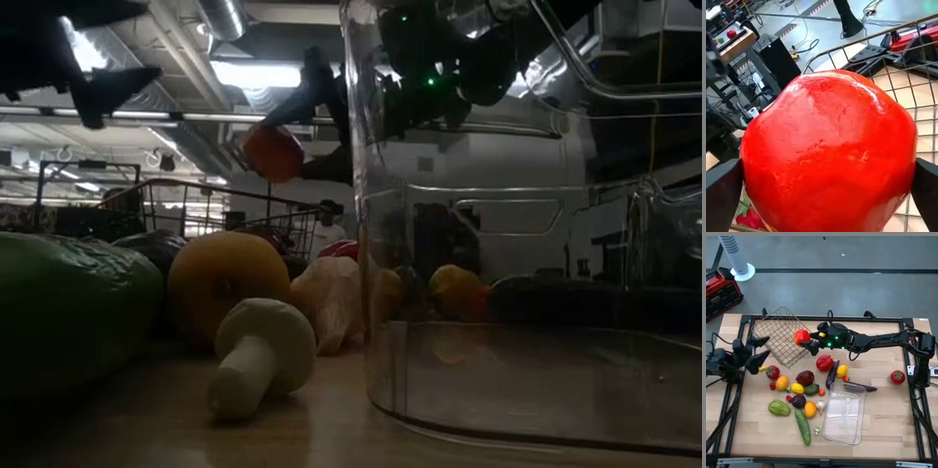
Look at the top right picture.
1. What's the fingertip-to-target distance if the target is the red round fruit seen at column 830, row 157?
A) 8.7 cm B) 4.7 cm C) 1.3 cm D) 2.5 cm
D) 2.5 cm
